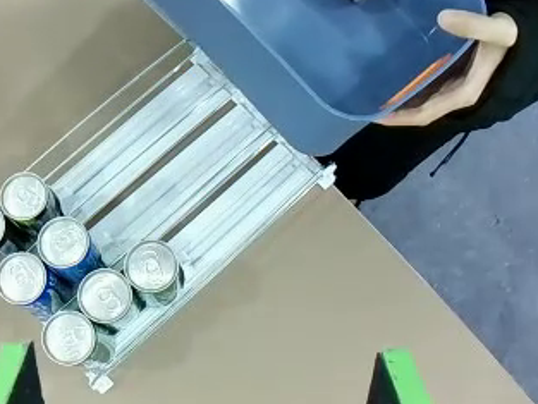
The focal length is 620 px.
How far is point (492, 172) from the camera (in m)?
1.75
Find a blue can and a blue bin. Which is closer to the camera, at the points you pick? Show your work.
Blue can: at (67, 250), depth ≈ 58.8 cm
Blue bin: at (324, 62), depth ≈ 53.3 cm
Compare the depths: 53.3 < 58.8
Answer: blue bin
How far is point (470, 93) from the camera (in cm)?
47.9
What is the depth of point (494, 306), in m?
1.63
